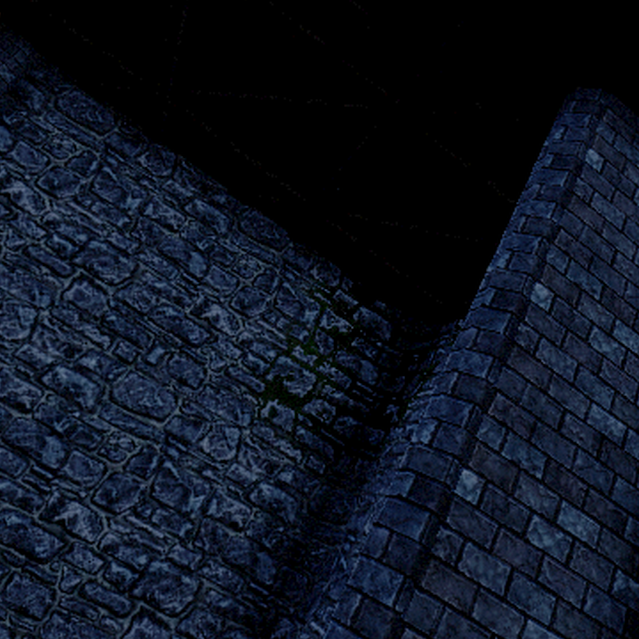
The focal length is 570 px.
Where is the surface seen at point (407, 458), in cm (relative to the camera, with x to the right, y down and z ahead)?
(59, 91, 379)

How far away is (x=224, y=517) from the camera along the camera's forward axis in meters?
8.98

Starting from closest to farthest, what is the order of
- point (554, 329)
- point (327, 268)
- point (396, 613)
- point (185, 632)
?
point (396, 613)
point (554, 329)
point (185, 632)
point (327, 268)

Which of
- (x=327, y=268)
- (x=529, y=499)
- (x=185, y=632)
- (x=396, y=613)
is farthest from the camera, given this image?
(x=327, y=268)

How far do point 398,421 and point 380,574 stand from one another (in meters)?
5.94

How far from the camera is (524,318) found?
400 cm

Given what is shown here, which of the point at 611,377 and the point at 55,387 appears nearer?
the point at 611,377

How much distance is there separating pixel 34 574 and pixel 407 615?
660cm

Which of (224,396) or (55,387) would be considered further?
(224,396)

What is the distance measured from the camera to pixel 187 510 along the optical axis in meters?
8.83

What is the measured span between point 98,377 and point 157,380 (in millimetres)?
829

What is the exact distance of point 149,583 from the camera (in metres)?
8.47

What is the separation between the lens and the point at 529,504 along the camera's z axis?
3.67 meters

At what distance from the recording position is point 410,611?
3264 millimetres

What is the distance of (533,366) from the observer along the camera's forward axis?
12.9 feet

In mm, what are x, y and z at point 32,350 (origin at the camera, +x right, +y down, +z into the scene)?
(-4099, 409, 8589)

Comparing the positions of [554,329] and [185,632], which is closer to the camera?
[554,329]

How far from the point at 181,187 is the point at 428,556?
805 centimetres

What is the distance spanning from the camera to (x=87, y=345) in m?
8.85

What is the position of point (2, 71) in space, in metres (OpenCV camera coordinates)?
(-4.91, -3.90, 8.99)

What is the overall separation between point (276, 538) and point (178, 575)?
4.84 ft

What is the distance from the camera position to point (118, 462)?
866 cm

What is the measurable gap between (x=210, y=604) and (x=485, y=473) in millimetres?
6480
